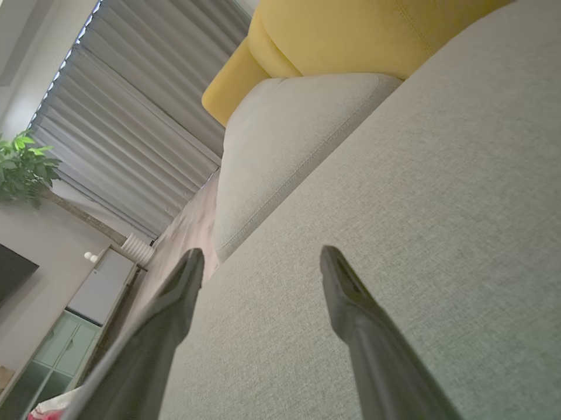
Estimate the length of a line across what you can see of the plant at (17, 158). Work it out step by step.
Real size ≈ 69.1 cm
Edge pixels: (17, 134), (17, 201)
Apparent size = 201 - 134 = 67 px
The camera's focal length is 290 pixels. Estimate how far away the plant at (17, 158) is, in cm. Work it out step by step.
Depth = focal length × real size / apparent size = 290 × 69.1 / 67 = 299.1 cm
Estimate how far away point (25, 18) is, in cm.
259.9
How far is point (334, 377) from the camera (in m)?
0.186
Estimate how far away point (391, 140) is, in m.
0.303
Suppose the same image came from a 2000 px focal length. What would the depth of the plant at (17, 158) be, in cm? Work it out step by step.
Depth = focal length × real size / apparent size = 2000 × 69.1 / 67 = 2062.7 cm
